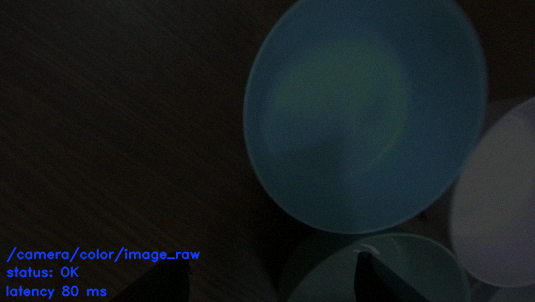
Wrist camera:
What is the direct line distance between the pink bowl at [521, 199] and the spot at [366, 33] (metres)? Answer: 0.167
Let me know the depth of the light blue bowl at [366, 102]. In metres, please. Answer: 0.190
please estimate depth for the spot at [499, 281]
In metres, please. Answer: 0.187
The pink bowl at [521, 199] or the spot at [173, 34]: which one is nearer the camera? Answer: spot at [173, 34]
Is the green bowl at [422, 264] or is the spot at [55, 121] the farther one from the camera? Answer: green bowl at [422, 264]
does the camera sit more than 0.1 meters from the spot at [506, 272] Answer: yes
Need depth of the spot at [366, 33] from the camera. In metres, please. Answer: 0.180
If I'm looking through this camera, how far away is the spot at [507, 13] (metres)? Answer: 0.194
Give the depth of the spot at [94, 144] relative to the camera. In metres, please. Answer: 0.172
